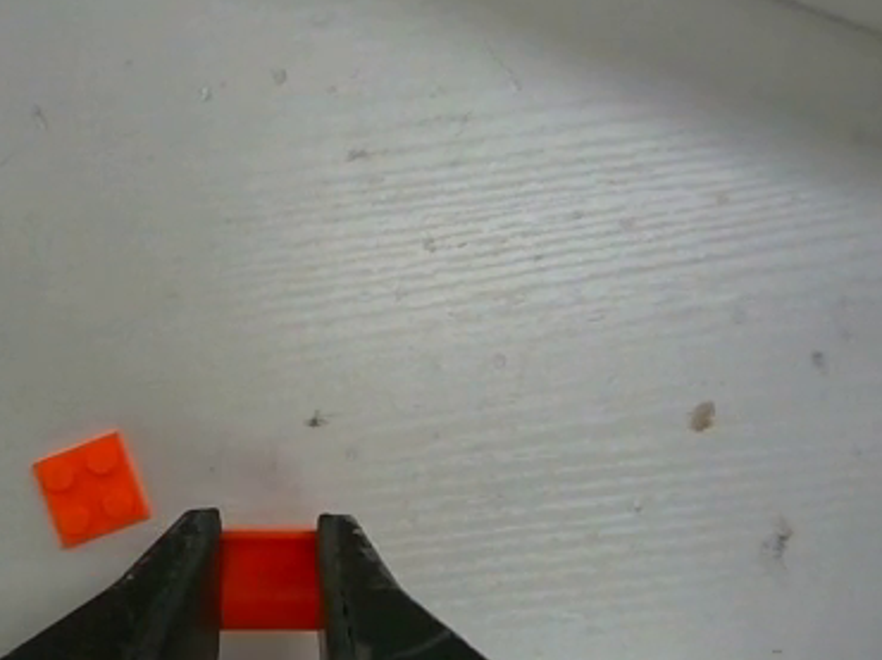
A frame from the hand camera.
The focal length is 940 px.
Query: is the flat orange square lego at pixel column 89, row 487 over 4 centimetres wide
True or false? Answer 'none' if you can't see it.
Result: false
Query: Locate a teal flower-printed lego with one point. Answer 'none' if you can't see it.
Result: none
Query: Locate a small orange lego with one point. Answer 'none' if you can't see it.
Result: column 268, row 577
